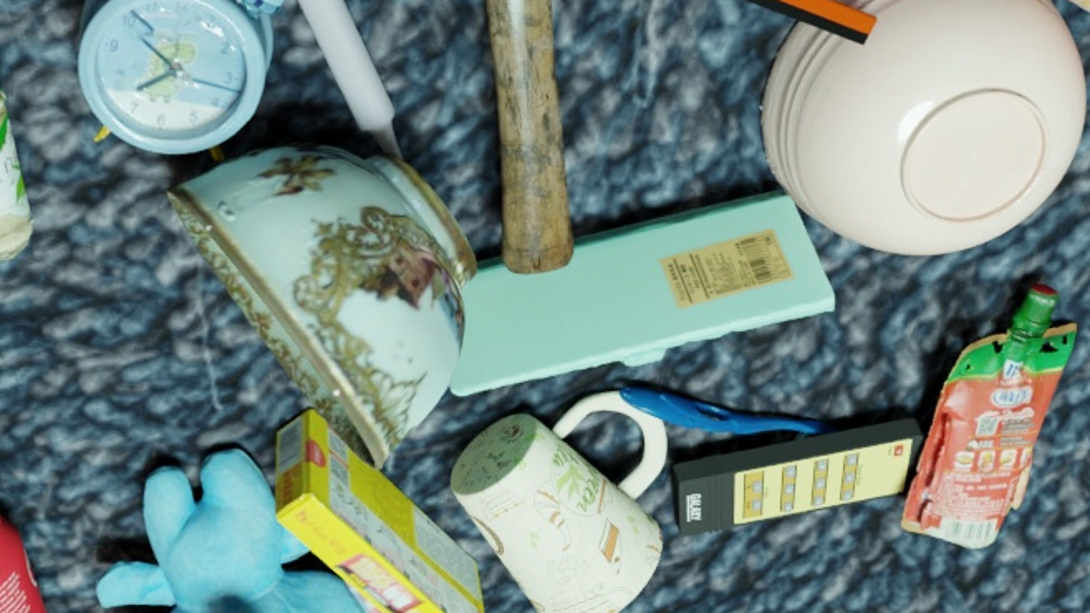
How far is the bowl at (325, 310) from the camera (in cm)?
69.7
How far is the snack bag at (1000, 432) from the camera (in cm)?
81.6
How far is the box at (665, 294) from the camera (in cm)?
74.4
